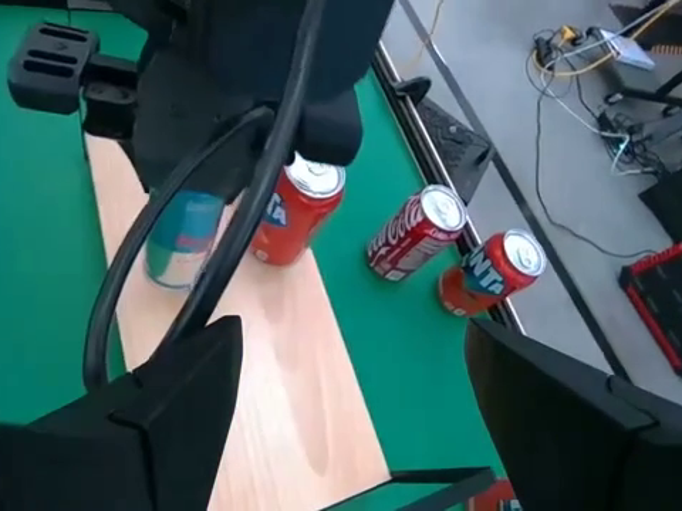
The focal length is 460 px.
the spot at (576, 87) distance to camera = 9 ft
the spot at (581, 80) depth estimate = 9 ft
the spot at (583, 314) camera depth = 6 ft
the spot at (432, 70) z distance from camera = 8 ft
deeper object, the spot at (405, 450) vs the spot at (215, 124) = the spot at (405, 450)
